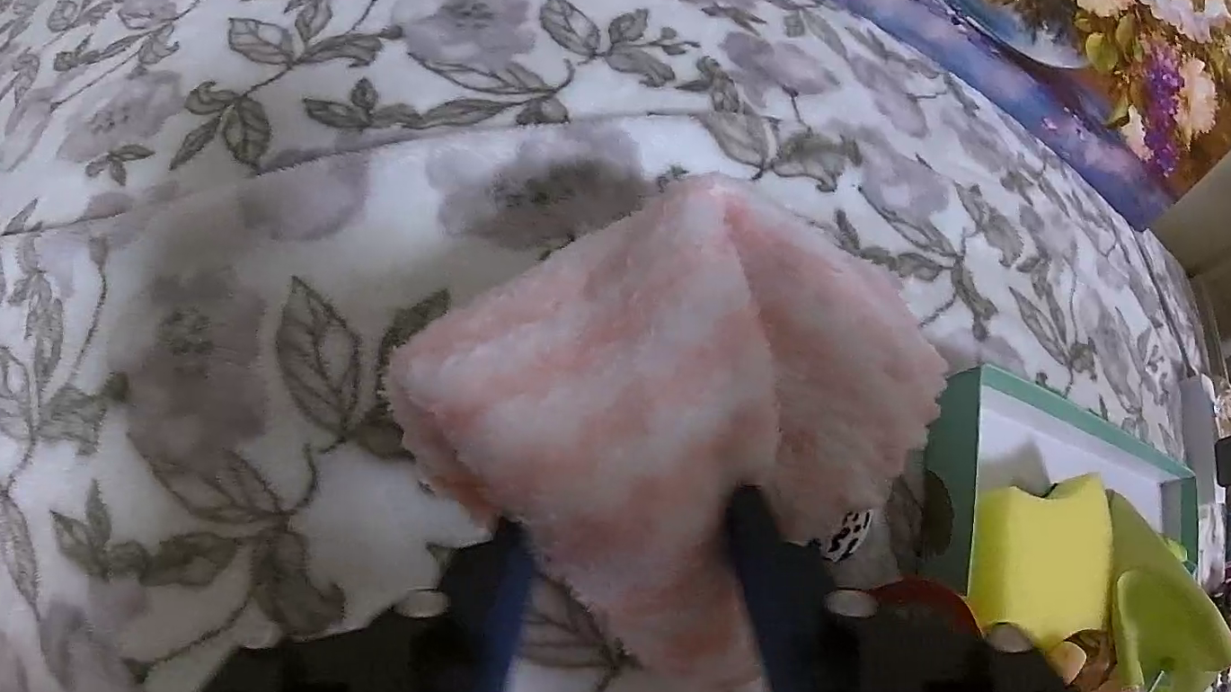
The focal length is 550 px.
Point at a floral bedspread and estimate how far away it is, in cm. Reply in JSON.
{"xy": [279, 113], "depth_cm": 16.7}
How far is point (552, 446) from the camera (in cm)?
10.3
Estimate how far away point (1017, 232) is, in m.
0.262
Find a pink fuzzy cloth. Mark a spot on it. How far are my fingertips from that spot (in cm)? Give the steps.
Where the fingertips would meet: pixel (628, 503), depth ~ 13.1 cm
Pink fuzzy cloth: pixel (699, 348), depth ~ 11.2 cm
Ahead = object depth - fingertip depth = 11.2 - 13.1 = -1.9 cm
Right of the fingertips ~ 1.5 cm
Down from the fingertips ~ -3.7 cm
Total distance = sqrt(ahead**2 + right**2 + down**2) = sqrt((-1.9)**2 + 1.5**2 + (-3.7)**2) = 4.4 cm
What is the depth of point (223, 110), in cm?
16.1
